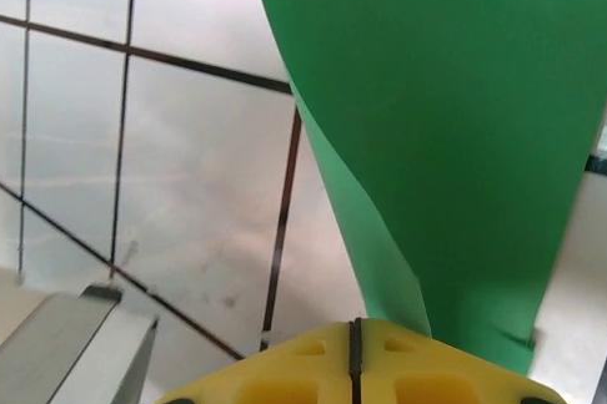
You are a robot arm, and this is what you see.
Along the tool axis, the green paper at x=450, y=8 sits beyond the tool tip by 6 centimetres.
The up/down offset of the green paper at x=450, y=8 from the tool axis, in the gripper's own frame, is 5 centimetres up.
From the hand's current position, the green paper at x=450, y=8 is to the right.
